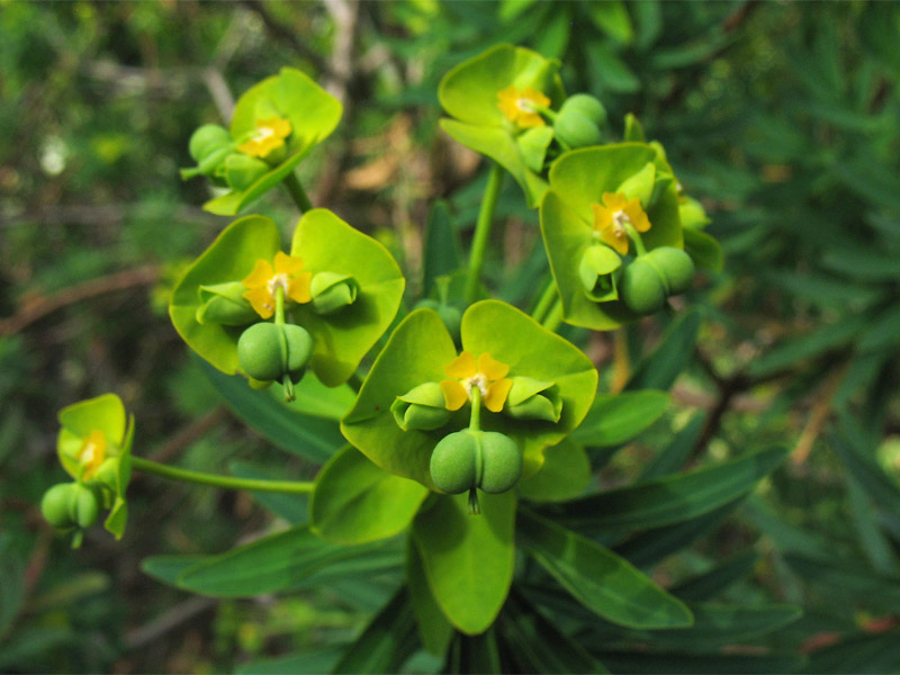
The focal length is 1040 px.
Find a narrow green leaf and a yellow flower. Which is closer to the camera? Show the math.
Narrow green leaf: at (668, 495), depth: about 11.6 cm
Yellow flower: at (476, 378), depth: about 8.6 cm
Compare the depths: 8.6 < 11.6
Closer: yellow flower
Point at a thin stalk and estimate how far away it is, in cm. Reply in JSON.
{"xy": [222, 478], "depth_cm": 9.7}
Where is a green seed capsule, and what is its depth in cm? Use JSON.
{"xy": [273, 351], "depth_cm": 8.6}
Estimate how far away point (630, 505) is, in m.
0.12
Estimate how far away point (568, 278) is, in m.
0.09
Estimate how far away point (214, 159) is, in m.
0.10
